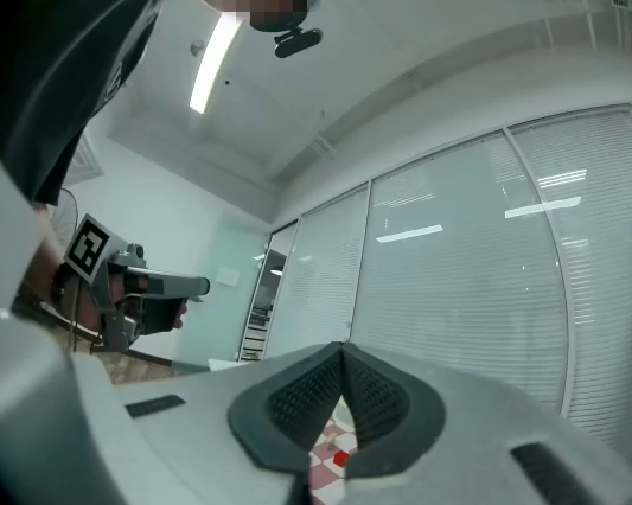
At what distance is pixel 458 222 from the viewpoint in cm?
80.2

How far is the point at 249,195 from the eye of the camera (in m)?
3.057

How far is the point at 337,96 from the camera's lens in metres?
1.860

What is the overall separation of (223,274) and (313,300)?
5.899 feet

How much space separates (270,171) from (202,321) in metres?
2.749

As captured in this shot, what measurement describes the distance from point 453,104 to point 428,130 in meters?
0.443

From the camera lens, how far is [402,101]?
170.8 cm

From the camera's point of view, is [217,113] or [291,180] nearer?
[217,113]

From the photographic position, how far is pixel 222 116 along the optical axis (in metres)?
2.368

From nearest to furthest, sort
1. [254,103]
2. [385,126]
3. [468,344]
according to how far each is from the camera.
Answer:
[468,344] → [385,126] → [254,103]

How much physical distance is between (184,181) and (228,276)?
5.376 ft

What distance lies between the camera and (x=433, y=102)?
1.318 metres

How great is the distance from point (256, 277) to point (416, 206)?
2.622 metres

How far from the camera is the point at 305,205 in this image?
2.396 metres

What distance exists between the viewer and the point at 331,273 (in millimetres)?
1467

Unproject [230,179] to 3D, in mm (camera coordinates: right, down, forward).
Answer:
(-1491, -1250, 2888)

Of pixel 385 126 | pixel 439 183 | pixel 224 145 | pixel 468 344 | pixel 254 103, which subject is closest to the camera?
pixel 468 344

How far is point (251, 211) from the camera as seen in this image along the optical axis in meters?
3.050

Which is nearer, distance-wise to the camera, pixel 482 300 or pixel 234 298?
pixel 482 300

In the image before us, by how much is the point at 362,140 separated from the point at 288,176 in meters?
1.689

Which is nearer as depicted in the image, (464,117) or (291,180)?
(464,117)

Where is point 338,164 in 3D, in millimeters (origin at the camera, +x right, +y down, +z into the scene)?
(274, -1158, 2193)

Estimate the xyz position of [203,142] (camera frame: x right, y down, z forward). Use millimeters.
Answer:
(-2002, -1889, 2639)
